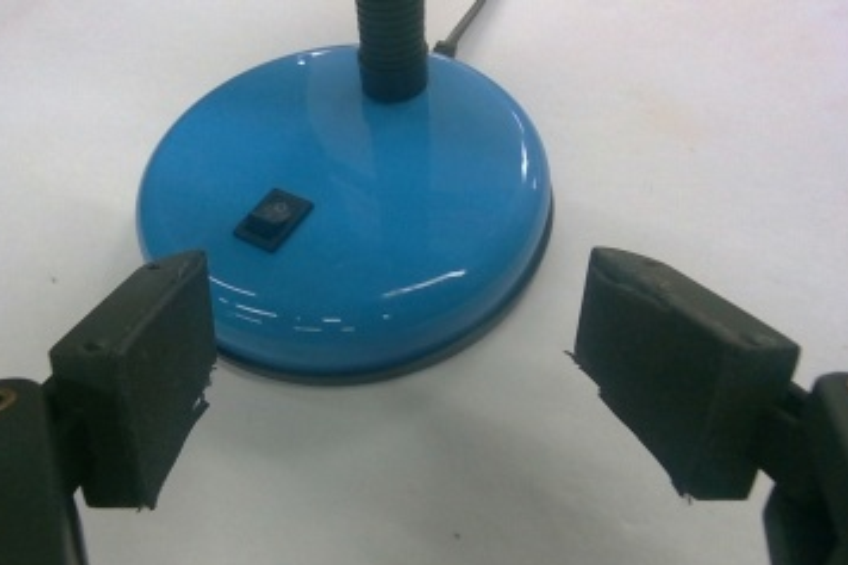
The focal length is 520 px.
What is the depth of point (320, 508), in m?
0.13
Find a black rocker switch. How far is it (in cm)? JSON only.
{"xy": [275, 218], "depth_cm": 15.4}
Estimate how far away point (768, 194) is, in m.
0.17
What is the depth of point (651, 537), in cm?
12.1
